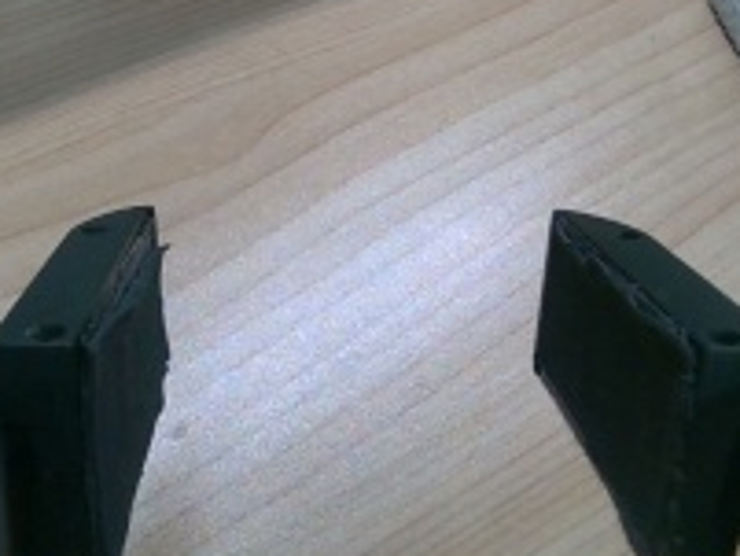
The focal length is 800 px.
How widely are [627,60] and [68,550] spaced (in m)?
0.188

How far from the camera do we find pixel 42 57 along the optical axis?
0.583ft

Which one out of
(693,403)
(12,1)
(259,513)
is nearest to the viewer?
(693,403)

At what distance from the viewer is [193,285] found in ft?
0.524

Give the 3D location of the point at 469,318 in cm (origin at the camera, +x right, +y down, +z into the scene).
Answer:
(2.0, 0.9, 17.0)

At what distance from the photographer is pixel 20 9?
183 mm

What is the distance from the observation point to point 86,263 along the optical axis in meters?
0.091

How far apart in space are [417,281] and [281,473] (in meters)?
0.050

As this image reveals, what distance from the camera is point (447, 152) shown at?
0.619 feet

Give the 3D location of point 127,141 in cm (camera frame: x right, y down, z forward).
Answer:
(-5.4, -3.0, 17.2)

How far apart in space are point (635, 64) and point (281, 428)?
13.7 centimetres

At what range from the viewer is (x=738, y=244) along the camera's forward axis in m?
0.194

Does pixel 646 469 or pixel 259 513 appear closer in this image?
pixel 646 469

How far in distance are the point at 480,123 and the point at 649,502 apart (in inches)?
4.84

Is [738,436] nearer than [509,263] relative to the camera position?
Yes

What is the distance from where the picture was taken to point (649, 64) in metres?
0.217

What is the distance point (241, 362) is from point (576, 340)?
0.236ft

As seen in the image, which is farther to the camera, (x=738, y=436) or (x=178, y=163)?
(x=178, y=163)

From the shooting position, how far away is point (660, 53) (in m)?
0.220

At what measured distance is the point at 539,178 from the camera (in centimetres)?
19.1

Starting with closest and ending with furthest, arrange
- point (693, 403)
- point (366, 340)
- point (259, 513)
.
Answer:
point (693, 403)
point (259, 513)
point (366, 340)

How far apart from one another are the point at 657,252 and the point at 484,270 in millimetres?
77

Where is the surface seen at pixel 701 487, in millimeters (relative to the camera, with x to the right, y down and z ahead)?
(34, 21, 84)
